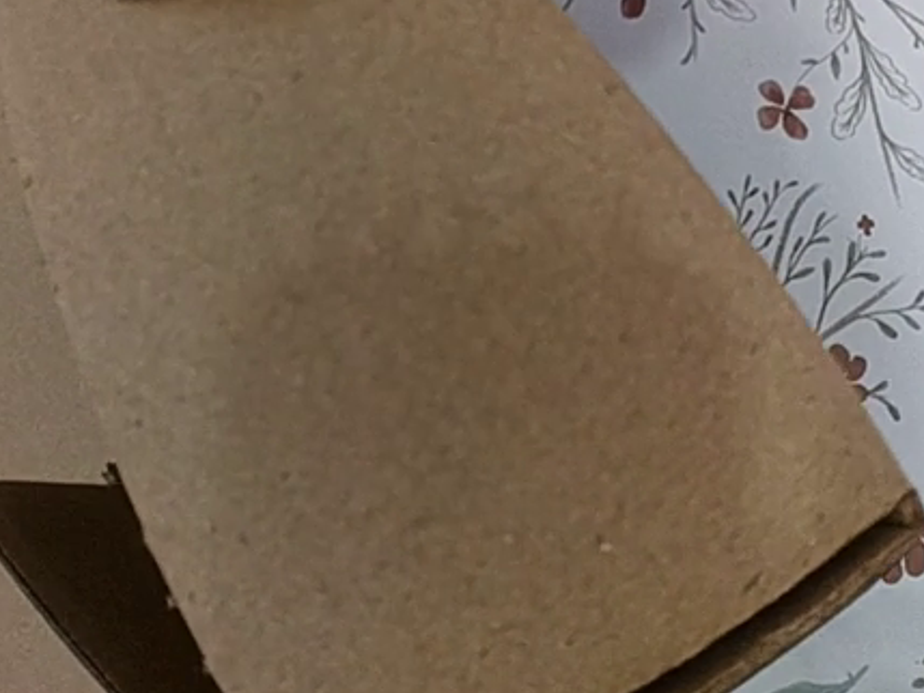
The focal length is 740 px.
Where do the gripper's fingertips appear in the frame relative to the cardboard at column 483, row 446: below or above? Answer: below
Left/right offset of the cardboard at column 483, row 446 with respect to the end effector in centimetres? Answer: right: 0.1 centimeters
